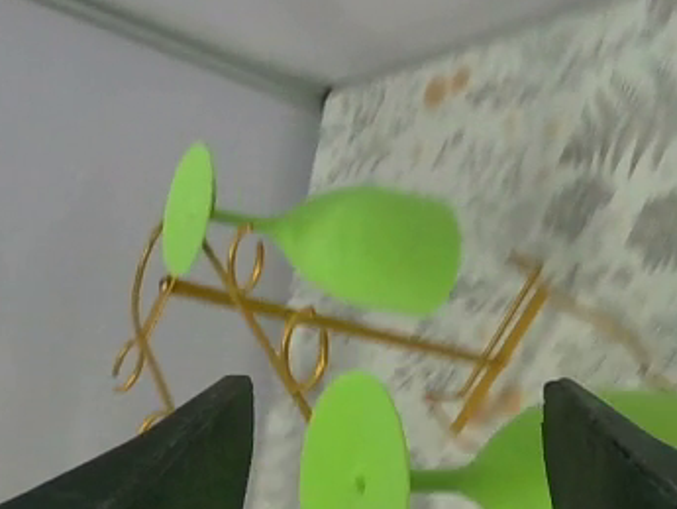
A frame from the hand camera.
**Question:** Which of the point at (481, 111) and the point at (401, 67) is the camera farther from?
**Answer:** the point at (401, 67)

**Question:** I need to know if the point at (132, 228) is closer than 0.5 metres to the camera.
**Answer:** no

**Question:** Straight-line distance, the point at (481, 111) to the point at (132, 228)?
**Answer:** ~0.453 metres

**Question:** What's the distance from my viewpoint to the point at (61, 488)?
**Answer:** ~0.090 metres

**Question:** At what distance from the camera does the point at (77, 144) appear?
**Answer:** ~0.933 metres

